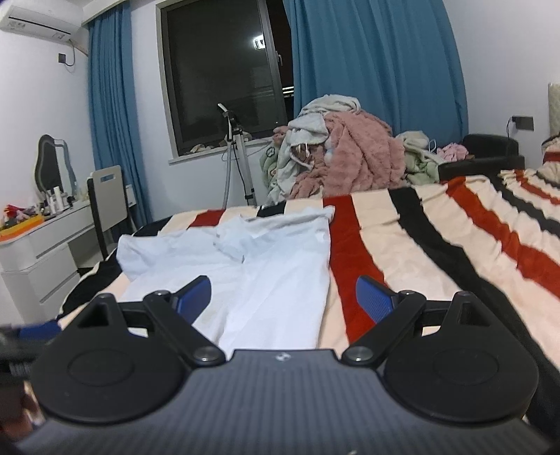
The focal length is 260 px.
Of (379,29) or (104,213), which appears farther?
(379,29)

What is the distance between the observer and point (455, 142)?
1.722 meters

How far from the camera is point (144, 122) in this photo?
1801mm

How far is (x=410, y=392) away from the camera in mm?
42

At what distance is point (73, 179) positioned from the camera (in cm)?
149.4

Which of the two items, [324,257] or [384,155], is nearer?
[324,257]

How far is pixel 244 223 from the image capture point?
70.3 centimetres

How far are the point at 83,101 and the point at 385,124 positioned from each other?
7.913ft

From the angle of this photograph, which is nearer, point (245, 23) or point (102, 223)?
point (102, 223)

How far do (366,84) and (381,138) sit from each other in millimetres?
657

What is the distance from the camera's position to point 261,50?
172.3 cm

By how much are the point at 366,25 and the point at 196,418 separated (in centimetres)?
215.0

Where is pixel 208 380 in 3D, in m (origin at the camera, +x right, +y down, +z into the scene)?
(-0.017, 0.036, 0.047)

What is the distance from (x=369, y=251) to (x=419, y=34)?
1.978 meters

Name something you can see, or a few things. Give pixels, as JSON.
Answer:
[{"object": "black seat", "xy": [487, 154]}]

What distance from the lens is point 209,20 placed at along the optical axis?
1616 mm

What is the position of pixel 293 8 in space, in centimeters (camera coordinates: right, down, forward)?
(5.8, -151.8, 144.0)

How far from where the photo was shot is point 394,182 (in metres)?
1.264
